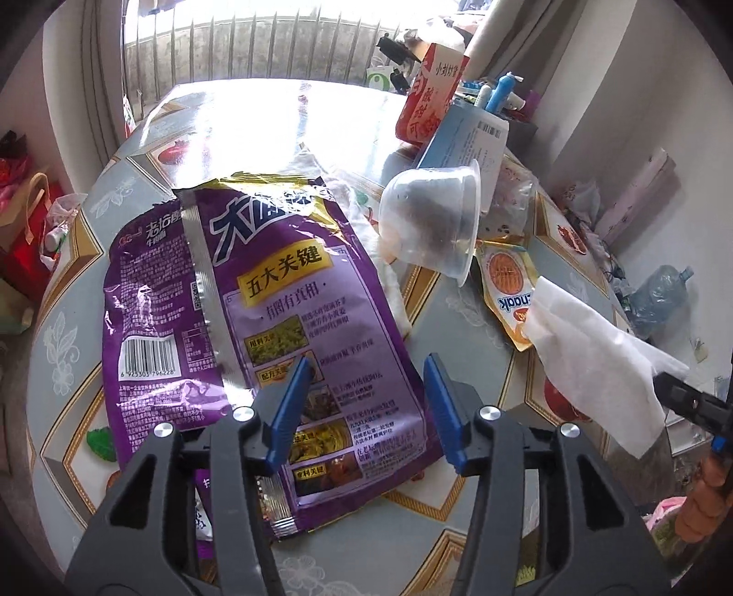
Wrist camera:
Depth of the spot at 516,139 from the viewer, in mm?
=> It's roughly 1030 millimeters from the lens.
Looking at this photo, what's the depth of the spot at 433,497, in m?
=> It's about 0.119 meters away.
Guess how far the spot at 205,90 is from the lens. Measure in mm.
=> I'd estimate 347 millimeters.
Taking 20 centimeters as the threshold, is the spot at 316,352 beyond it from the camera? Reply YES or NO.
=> NO
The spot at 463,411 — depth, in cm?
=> It's about 8.0 centimeters away.
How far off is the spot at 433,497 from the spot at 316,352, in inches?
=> Close to 4.0 inches.
